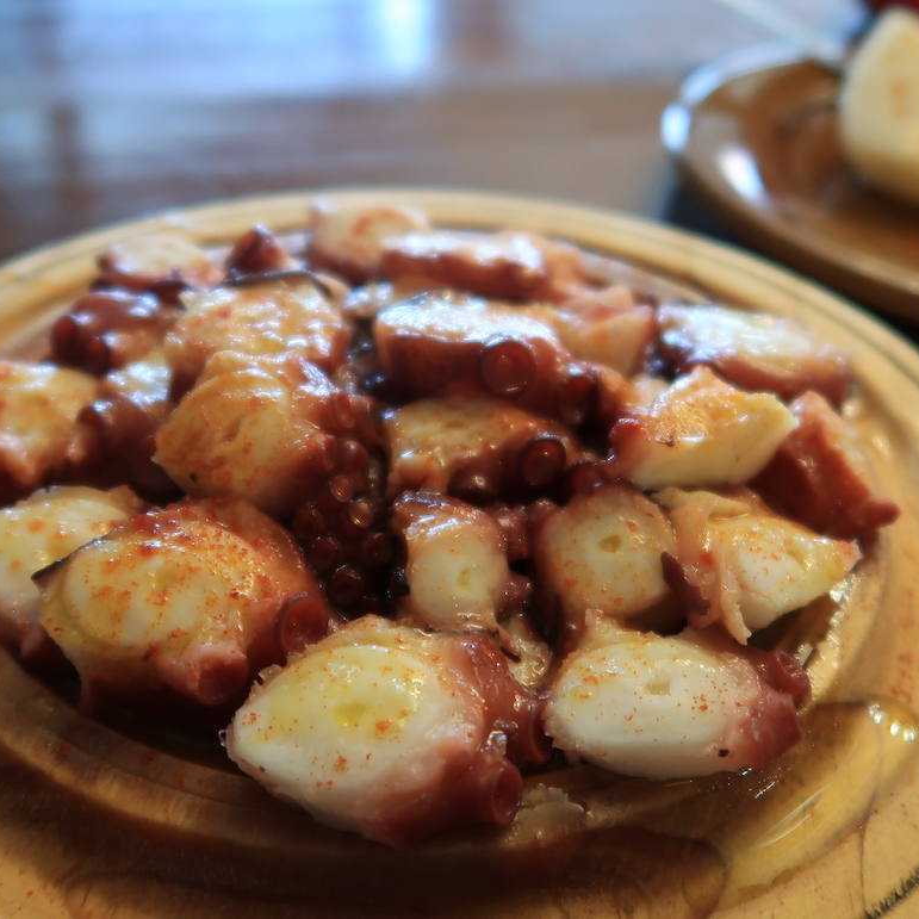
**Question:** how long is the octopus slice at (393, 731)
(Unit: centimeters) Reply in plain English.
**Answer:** close to 4 centimetres

